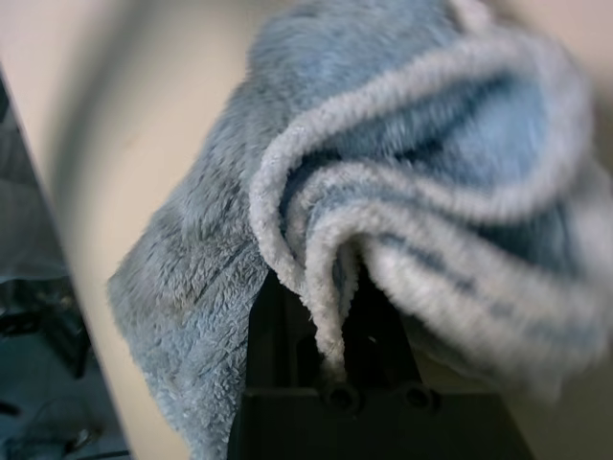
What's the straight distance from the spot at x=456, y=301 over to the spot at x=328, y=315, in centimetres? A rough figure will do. 3 centimetres.
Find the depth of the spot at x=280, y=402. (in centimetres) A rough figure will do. 7 centimetres.
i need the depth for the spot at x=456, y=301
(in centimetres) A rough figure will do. 9 centimetres.
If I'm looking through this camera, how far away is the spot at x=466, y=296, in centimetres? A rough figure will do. 9 centimetres.
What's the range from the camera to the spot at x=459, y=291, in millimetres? 87 millimetres.
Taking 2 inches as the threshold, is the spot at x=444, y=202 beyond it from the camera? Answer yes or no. Yes.
